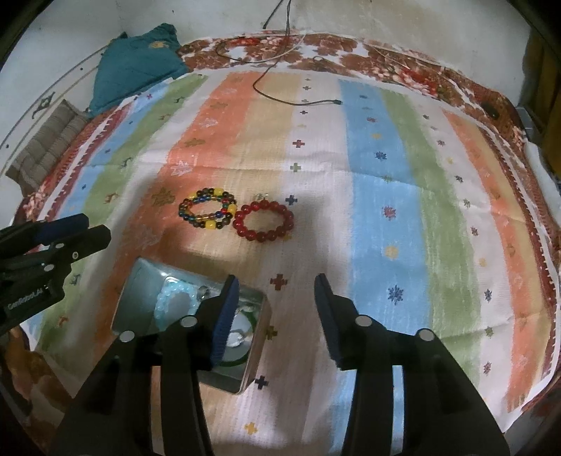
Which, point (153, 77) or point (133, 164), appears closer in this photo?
point (133, 164)

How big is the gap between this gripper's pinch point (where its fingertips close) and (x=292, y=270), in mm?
116

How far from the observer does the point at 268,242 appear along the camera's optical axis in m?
0.263

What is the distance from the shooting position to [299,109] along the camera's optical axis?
0.400m

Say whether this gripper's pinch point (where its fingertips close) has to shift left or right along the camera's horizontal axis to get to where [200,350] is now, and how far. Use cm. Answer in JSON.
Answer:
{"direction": "left", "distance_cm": 2.8}

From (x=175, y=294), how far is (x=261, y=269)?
0.355ft

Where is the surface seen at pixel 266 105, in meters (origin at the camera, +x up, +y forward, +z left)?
(0.269, 0.410, 0.029)

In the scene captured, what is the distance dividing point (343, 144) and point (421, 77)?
60.1 centimetres

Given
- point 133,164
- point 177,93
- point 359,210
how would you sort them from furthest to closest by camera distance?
point 177,93, point 133,164, point 359,210

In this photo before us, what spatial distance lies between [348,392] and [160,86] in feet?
2.755

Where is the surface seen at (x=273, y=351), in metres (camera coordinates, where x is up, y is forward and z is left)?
(-0.126, 0.199, 0.007)

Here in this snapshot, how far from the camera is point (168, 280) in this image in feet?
0.757

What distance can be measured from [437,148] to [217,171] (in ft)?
1.491

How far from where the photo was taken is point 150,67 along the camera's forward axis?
19.98 inches

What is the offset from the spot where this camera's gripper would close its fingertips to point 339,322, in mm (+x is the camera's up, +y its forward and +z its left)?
(0, -53, -22)

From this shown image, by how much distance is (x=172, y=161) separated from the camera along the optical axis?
0.334 metres

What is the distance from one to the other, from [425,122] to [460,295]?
0.428 meters

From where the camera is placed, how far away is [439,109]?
0.449 metres

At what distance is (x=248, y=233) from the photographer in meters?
0.265

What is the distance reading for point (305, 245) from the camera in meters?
0.259

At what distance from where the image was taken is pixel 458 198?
11.48 inches

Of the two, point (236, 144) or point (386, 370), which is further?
point (236, 144)

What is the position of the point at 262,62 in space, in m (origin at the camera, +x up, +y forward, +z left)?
(0.547, 0.548, 0.056)

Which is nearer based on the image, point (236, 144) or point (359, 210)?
point (359, 210)

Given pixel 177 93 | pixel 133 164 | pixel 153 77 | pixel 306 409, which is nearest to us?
pixel 306 409

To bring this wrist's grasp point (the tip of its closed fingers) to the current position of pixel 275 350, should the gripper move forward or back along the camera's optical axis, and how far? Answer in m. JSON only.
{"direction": "forward", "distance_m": 0.070}

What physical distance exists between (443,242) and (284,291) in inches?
9.63
